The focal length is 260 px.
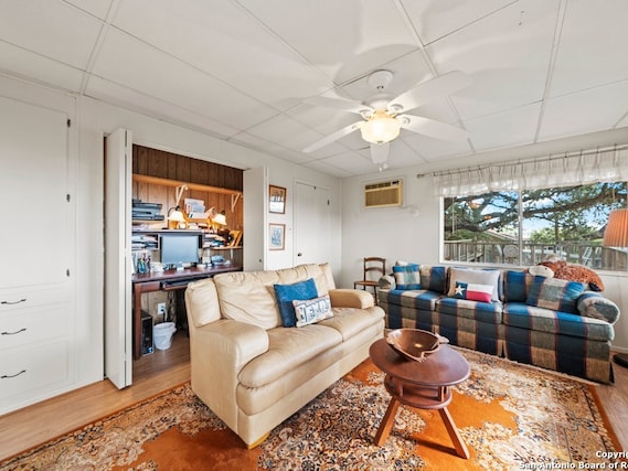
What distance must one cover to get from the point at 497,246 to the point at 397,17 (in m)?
3.37

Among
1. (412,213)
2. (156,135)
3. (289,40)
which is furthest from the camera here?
(412,213)

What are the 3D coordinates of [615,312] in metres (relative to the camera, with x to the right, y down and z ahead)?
(2.66, 0.68, 2.29)

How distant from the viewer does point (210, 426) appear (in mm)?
1756

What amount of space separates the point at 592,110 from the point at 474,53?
5.69ft

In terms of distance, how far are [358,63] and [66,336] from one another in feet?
10.2

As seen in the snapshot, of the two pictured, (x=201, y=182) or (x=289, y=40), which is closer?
(x=289, y=40)

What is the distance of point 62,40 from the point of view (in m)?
1.60

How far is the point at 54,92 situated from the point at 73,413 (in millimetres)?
2491

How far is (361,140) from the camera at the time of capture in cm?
318

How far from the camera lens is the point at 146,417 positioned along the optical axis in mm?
1841

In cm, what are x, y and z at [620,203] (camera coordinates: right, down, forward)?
(345, -36, 292)

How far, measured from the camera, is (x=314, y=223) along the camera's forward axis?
14.9 ft

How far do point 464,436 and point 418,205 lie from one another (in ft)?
10.4

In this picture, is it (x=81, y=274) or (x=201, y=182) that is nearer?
(x=81, y=274)

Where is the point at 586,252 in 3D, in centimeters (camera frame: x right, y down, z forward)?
(326, 20, 311)

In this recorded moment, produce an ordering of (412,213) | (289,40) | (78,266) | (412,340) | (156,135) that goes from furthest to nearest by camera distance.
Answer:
1. (412,213)
2. (156,135)
3. (78,266)
4. (412,340)
5. (289,40)

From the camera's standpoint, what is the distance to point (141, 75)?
196 cm

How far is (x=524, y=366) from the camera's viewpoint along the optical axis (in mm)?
2537

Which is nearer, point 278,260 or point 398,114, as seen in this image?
point 398,114

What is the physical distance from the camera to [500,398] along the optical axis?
2.04 m

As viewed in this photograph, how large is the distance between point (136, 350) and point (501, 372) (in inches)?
140

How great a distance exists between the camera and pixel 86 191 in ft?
7.50
